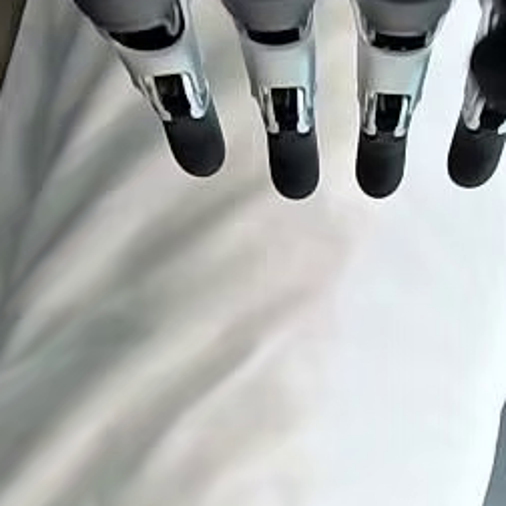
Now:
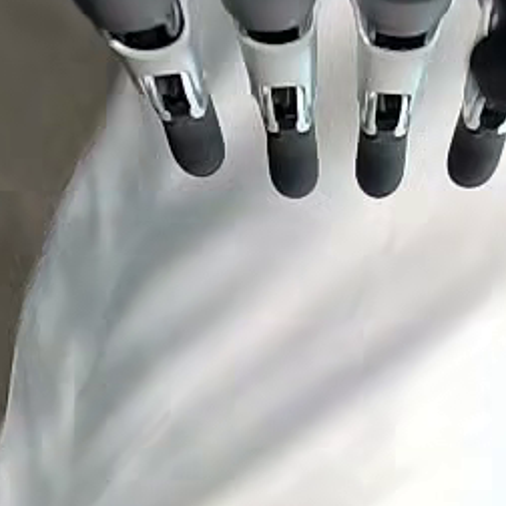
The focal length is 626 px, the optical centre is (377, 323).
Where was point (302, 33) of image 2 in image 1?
on the gripper
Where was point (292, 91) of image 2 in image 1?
on the gripper
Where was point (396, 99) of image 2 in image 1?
on the gripper
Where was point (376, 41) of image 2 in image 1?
on the gripper
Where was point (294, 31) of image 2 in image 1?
on the gripper
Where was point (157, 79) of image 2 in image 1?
on the gripper
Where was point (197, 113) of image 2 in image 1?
on the gripper
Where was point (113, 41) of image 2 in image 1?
on the gripper
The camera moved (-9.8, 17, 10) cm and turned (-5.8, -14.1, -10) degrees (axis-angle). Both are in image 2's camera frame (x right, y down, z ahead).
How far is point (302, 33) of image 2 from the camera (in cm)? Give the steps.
Same point in image 1: it moves with the camera, so can't triangulate
Depth: about 14.3 cm
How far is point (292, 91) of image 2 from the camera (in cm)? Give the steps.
Same point in image 1: it moves with the camera, so can't triangulate
Depth: about 16.3 cm
